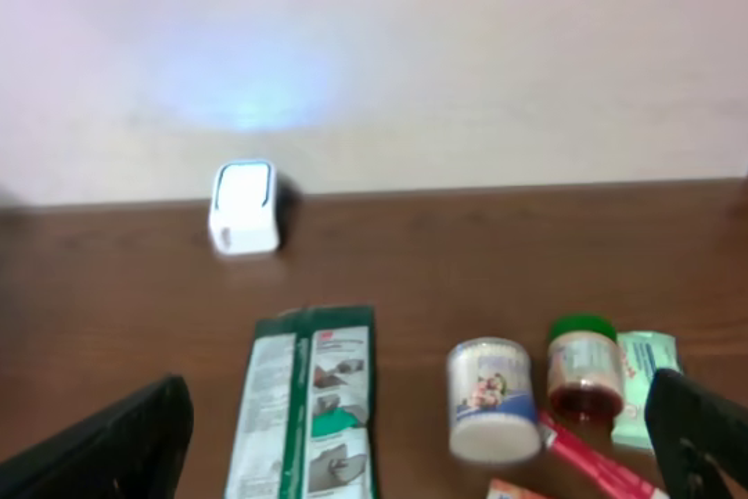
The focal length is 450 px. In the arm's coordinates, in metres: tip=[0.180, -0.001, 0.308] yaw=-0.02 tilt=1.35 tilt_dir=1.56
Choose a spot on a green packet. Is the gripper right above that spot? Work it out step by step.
Green packet: pixel (302, 451)
Spot straight below the gripper: below the image
Gap right in the image ≈ -0.117 m
Gap up in the image ≈ 0.153 m
Image right, in the arm's axes = (cos(yaw), sin(yaw)) = (cos(-0.02), sin(-0.02)) = (1.000, -0.020)
Image up, in the arm's axes = (-sin(yaw), cos(yaw)) = (0.020, 1.000)
Move = gap right × image right + gap up × image up = -0.117 × (1.000, -0.020) + 0.153 × (0.020, 1.000) = (-0.114, 0.155) m
Target = tip + move = (0.180, -0.001) + (-0.114, 0.155) = (0.066, 0.154) m
Distance to move = √((-0.114)² + 0.155²) = 0.192 m
Lined up (within 0.02 m)? 0.192 ≥ 0.02, so no
